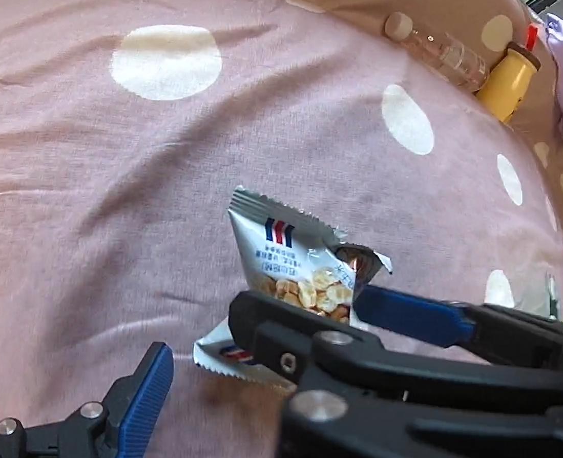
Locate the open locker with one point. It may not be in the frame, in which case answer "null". null
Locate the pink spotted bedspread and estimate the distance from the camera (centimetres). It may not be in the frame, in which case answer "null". (53, 180), 11.1 cm
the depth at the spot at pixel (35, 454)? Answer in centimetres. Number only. 4.7
